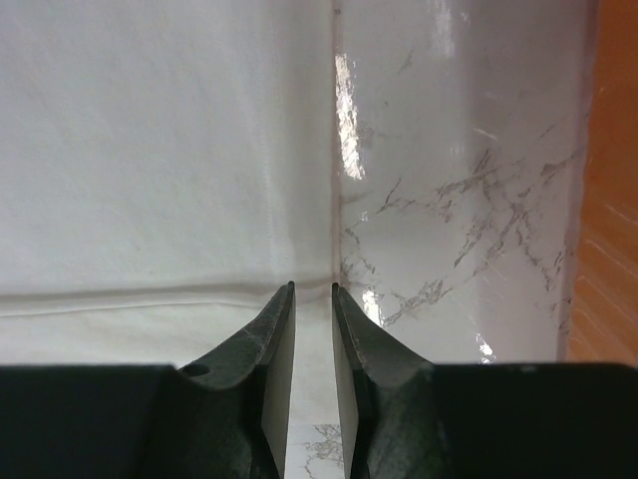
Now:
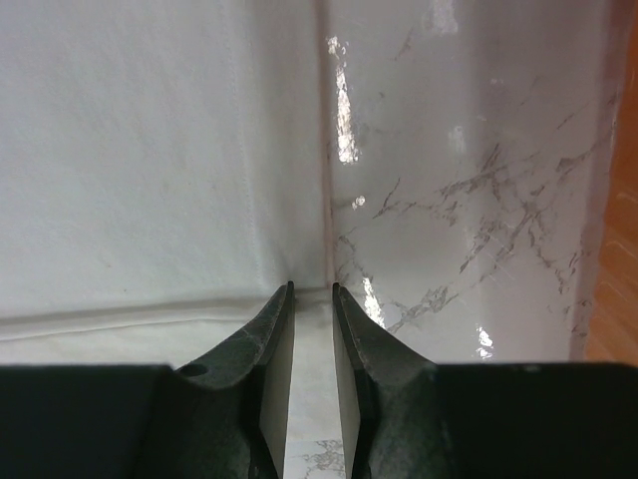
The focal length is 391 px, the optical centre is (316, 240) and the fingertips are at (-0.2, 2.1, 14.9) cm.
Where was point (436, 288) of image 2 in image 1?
[432, 281]
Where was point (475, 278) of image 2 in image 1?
[467, 273]
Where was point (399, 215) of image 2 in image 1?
[399, 211]
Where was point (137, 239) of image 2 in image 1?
[165, 225]
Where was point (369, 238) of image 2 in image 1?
[372, 231]
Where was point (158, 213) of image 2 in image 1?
[186, 202]
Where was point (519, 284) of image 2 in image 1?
[509, 281]
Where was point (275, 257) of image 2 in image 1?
[287, 247]
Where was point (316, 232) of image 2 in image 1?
[325, 224]
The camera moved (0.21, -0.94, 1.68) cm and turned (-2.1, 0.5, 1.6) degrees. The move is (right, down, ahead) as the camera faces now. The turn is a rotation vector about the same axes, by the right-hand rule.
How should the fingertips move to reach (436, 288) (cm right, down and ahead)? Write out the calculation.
Match in image 1: (432, 281)
Lens distortion: small
Without the rotation = (432, 281) rotated by (2.1, -0.5, -1.6) degrees = (429, 263)
Disparity in y = 263 − 288 = -25 px
Pixels from centre = 263 − 240 = 23 px
Depth = (focal length × move down − pixels from centre × move ahead) / disparity = (391 × (-0.94) − 23 × 1.68) / (-25) = (-367.54 − 38.64) / (-25) = -406.18 / (-25) = 16.2 cm
Right of the camera = (x − centre x) × depth / focal length = (436 − 316) × 16.2 / 391 = 5.0 cm
Down from the camera = (y − centre y) × depth / focal length = (288 − 240) × 16.2 / 391 = 2.0 cm
Offset = (right, down, depth) − fingertips = (5.0, 2.0, 16.2) − (-0.2, 2.1, 14.9) = (5.2, -0.1, 1.3) cm
Between the fingers? no
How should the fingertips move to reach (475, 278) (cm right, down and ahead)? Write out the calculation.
Match in image 1: (467, 273)
Lens distortion: small
Without the rotation = (467, 273) rotated by (2.1, -0.5, -1.6) degrees = (463, 254)
Disparity in y = 254 − 278 = -24 px
Pixels from centre = 254 − 240 = 14 px
Depth = (focal length × move down − pixels from centre × move ahead) / disparity = (391 × (-0.94) − 14 × 1.68) / (-24) = (-367.54 − 23.52) / (-24) = -391.06 / (-24) = 16.3 cm
Right of the camera = (x − centre x) × depth / focal length = (475 − 316) × 16.3 / 391 = 6.6 cm
Down from the camera = (y − centre y) × depth / focal length = (278 − 240) × 16.3 / 391 = 1.6 cm
Offset = (right, down, depth) − fingertips = (6.6, 1.6, 16.3) − (-0.2, 2.1, 14.9) = (6.8, -0.5, 1.4) cm
Between the fingers? no
